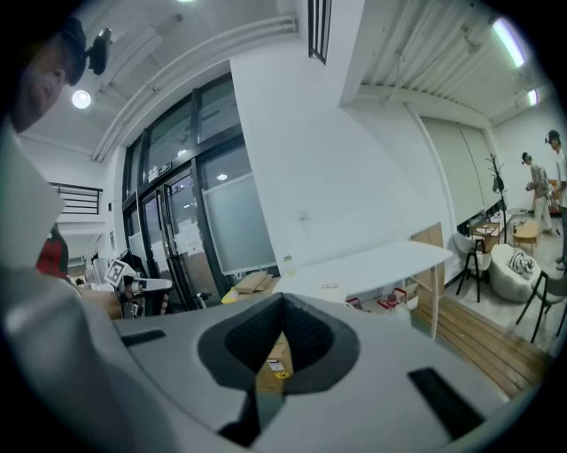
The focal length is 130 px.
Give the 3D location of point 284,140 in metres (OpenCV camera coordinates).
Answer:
(-0.010, -0.918, 1.261)

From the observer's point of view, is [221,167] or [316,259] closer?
[316,259]

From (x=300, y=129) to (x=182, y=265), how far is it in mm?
2549

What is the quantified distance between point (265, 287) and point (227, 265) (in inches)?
36.96

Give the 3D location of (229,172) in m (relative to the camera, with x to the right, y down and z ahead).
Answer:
(-0.803, -0.768, 1.730)

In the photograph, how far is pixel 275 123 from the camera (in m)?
1.269

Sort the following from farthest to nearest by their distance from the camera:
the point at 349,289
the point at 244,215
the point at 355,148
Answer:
the point at 244,215
the point at 355,148
the point at 349,289

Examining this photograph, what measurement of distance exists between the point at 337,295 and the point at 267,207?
0.977m

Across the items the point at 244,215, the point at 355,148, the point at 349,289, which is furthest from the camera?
the point at 244,215

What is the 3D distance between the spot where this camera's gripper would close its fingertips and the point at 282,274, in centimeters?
125.7

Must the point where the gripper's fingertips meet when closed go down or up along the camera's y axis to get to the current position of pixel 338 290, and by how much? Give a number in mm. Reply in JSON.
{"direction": "down", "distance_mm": 282}

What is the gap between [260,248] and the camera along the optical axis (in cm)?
166.9

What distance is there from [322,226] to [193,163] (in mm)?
2038

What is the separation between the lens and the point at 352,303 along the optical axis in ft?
2.739

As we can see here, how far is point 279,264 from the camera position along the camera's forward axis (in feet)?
4.249

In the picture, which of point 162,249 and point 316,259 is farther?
point 162,249

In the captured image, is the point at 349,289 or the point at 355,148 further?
the point at 355,148

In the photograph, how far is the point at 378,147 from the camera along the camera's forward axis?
115.2 centimetres

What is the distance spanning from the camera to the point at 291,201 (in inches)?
50.09

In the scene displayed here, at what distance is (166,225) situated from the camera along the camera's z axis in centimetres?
173.8

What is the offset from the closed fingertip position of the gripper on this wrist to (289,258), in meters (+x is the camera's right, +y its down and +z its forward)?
(0.037, 0.217, 1.007)

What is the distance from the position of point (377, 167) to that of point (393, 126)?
0.694 m

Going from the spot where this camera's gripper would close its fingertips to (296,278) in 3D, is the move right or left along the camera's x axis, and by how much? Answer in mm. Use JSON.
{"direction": "right", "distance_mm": 92}

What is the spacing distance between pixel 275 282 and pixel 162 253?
6.755ft

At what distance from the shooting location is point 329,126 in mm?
1205

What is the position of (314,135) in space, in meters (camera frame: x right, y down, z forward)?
(0.306, -0.961, 1.225)

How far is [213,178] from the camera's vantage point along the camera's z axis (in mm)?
1768
